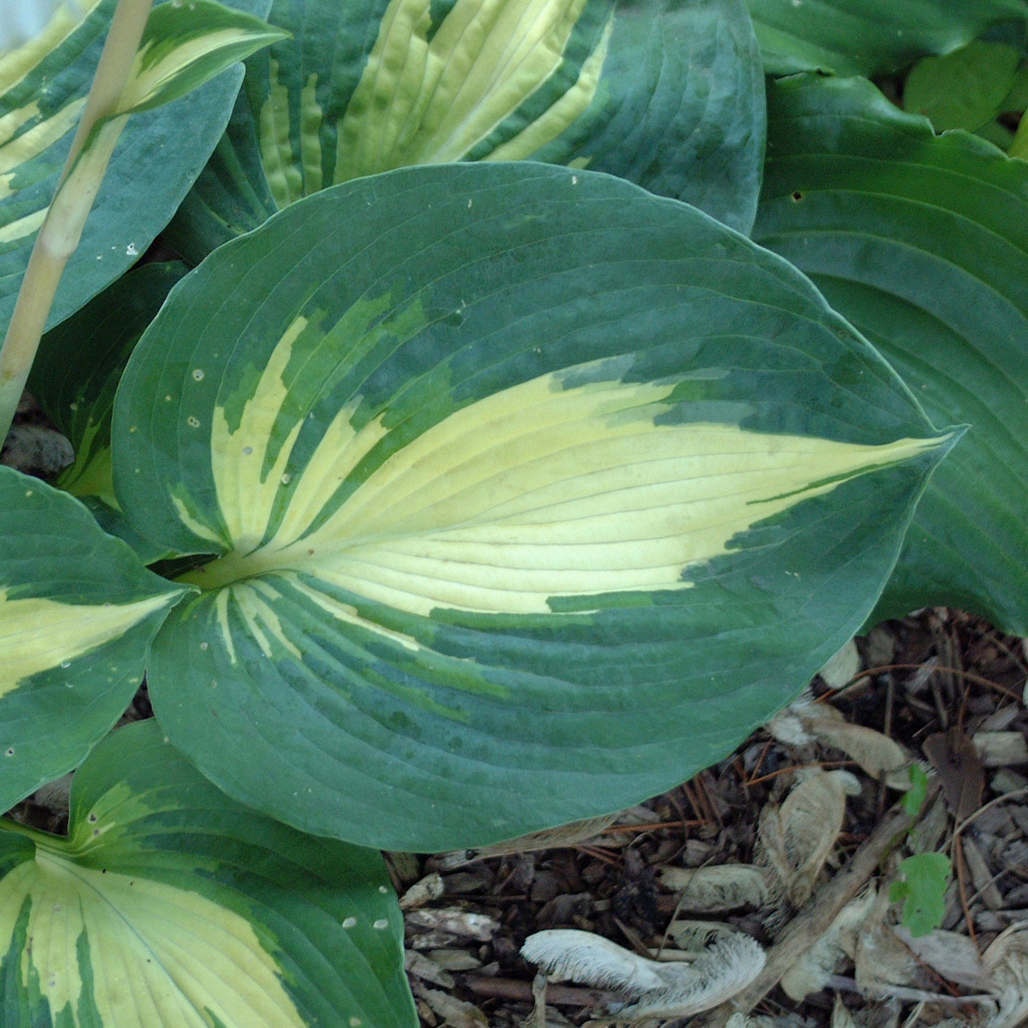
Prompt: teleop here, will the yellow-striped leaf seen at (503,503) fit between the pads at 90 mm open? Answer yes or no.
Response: no

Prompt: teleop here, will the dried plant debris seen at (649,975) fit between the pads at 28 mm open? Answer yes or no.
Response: yes

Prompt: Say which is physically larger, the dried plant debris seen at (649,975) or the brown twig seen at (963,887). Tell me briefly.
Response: The dried plant debris, at its longest.

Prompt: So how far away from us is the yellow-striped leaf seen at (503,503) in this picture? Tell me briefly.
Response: Roughly 305 mm from the viewpoint.

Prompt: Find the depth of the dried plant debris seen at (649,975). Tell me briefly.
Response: Approximately 380 mm.

